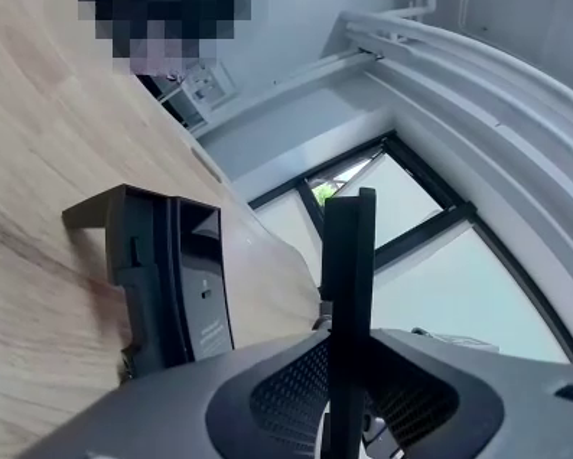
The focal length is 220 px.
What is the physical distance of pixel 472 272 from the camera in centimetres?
93.8

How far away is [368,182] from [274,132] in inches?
34.57

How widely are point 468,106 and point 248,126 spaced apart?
1.775 metres

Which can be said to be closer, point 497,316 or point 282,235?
point 497,316

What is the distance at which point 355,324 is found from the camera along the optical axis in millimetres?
89

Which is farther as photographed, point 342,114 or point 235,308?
point 342,114

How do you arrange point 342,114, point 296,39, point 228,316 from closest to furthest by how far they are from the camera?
point 228,316
point 342,114
point 296,39

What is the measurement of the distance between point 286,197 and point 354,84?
1225 mm

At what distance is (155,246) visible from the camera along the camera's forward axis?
0.572 feet

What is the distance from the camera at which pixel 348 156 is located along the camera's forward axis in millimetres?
1640

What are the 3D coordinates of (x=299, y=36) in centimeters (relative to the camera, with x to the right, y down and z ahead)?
(0.8, -189.0, 177.0)

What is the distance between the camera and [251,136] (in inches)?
72.41

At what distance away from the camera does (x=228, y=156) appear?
181.6cm

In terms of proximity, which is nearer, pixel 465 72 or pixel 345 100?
pixel 465 72

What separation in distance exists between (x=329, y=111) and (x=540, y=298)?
6.442ft

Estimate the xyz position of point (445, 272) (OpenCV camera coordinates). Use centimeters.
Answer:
(89.0, 25.6, 101.8)

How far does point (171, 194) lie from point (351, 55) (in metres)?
2.108

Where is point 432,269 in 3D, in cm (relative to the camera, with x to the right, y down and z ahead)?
(82.4, 23.9, 106.0)

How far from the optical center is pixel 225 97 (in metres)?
2.041

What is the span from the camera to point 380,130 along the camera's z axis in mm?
1557

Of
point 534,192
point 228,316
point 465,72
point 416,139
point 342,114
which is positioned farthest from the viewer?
point 342,114

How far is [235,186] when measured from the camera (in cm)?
164.7

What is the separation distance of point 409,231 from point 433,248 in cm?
18.6
